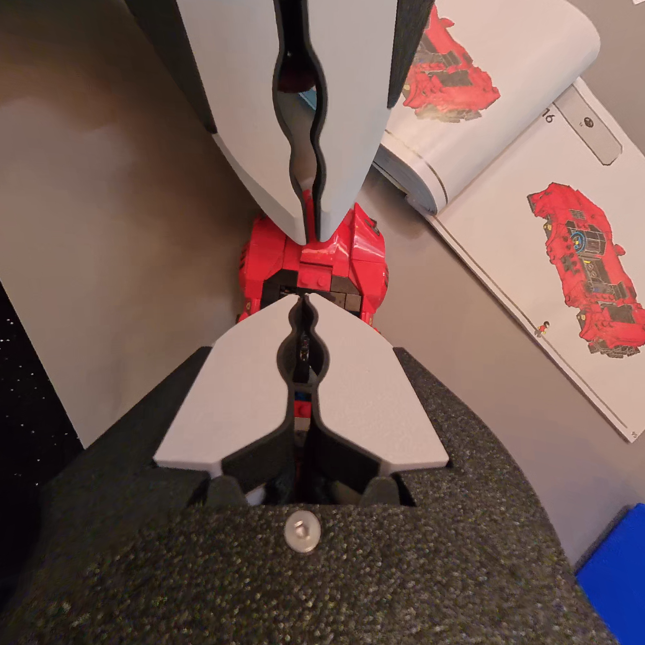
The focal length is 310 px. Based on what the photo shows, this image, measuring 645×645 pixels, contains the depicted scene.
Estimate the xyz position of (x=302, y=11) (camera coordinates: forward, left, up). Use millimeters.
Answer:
(86, 6, 89)

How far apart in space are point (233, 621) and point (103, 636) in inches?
0.65

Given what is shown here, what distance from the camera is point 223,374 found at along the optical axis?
0.083m

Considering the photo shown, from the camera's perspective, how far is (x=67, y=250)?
157 millimetres

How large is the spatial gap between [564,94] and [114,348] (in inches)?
11.64

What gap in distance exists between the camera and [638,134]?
0.639 ft

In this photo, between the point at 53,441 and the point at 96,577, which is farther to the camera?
the point at 53,441

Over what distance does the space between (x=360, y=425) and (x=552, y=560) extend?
38 mm

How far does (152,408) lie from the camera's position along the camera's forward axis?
0.073 meters

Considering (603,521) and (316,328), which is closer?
(316,328)

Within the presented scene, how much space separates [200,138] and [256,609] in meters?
0.196

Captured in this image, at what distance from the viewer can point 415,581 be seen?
4.6 cm

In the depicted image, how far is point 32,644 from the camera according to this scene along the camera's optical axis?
3.7 cm

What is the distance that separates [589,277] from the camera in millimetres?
191

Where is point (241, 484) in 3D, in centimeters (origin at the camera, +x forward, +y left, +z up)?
(6.9, 1.9, -3.6)

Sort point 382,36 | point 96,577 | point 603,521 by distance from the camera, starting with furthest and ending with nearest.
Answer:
1. point 603,521
2. point 382,36
3. point 96,577

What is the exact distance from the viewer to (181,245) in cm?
16.4

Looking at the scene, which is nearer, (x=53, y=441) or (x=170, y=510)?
(x=170, y=510)

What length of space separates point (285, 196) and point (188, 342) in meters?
0.096

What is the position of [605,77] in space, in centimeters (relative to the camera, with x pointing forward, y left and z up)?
(19.2, -16.8, 14.7)

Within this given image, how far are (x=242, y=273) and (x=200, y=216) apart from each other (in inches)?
1.89

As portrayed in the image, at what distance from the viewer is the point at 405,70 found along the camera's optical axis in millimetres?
99

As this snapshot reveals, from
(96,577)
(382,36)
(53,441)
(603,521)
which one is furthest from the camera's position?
(603,521)
